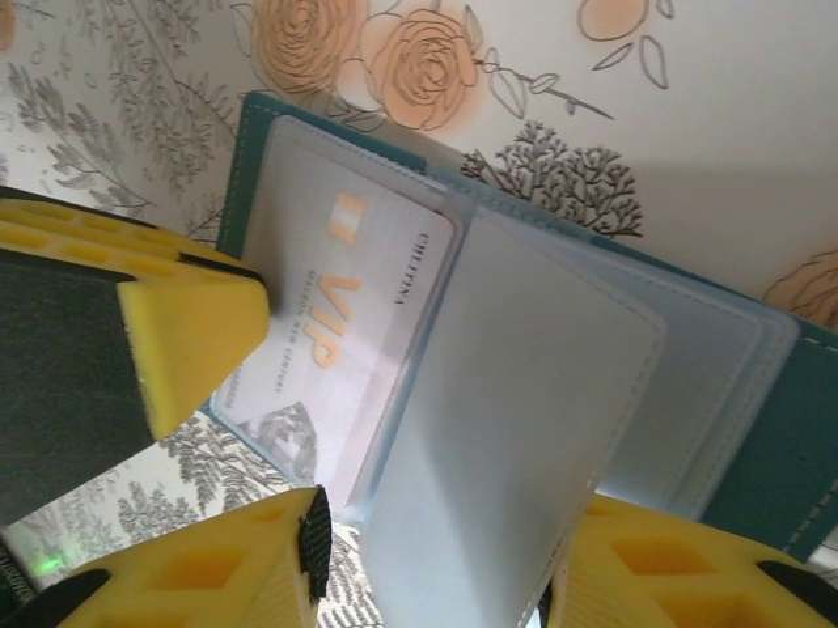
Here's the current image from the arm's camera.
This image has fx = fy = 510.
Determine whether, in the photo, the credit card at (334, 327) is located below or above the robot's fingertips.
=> Above.
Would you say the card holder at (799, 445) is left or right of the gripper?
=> Right.
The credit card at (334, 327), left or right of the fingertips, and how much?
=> Left 0.023 metres.
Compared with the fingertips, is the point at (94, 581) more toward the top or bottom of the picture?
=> Bottom.
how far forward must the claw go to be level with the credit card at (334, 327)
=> About 0.047 metres.
